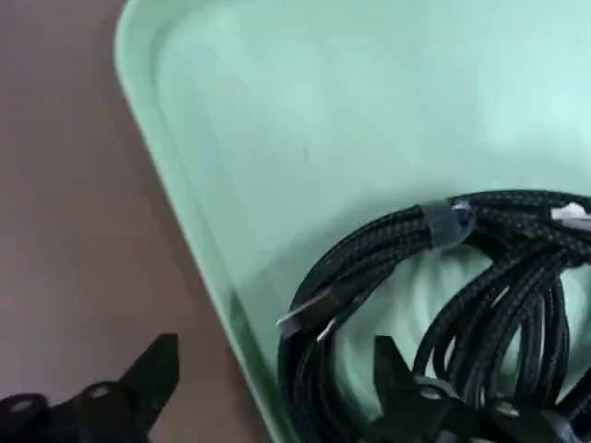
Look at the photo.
Operator: distance from fingertips to the green tray at (298, 120)?
A: 100mm
B: 51mm
Robot: A
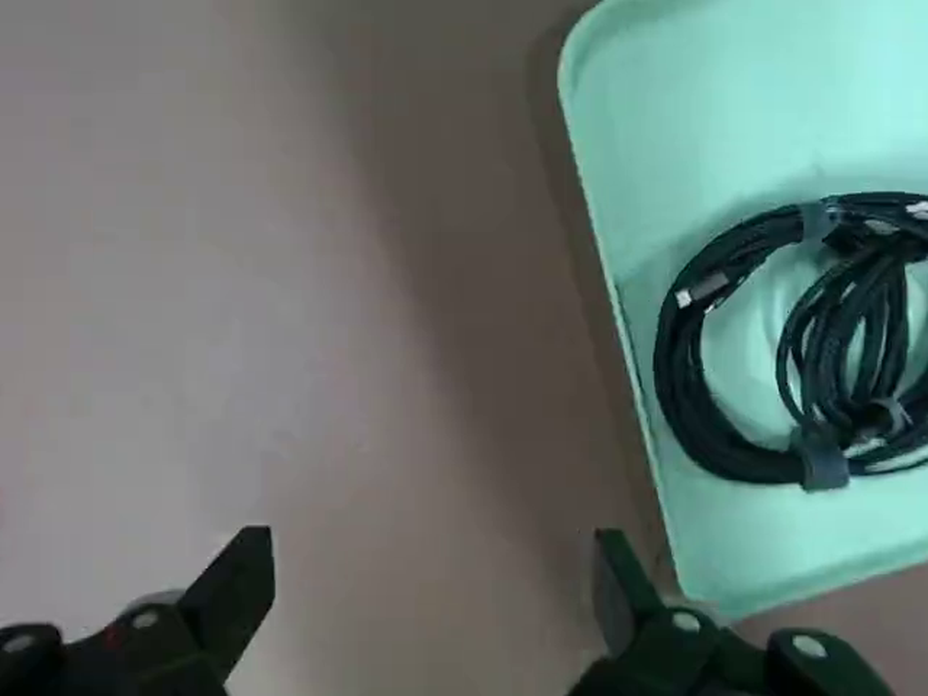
Operator: distance from fingertips to the green tray at (714, 112)?
A: 162mm
B: 263mm
Robot: B
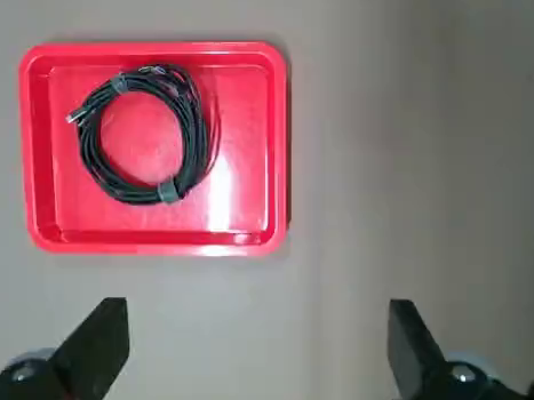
Operator: distance from fingertips to the red tray at (231, 213)?
A: 170mm
B: 438mm
C: 273mm
Robot: B
